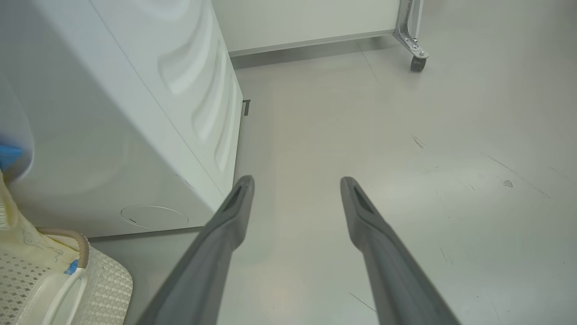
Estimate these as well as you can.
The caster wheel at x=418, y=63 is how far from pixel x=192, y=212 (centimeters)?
80.4 centimeters
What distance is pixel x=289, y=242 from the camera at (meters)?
0.437 meters
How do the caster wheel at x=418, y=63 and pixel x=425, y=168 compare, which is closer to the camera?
pixel x=425, y=168
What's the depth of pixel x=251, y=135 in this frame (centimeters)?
64.0 centimeters
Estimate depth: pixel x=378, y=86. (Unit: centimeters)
70.8 centimeters
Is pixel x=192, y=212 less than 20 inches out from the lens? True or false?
true
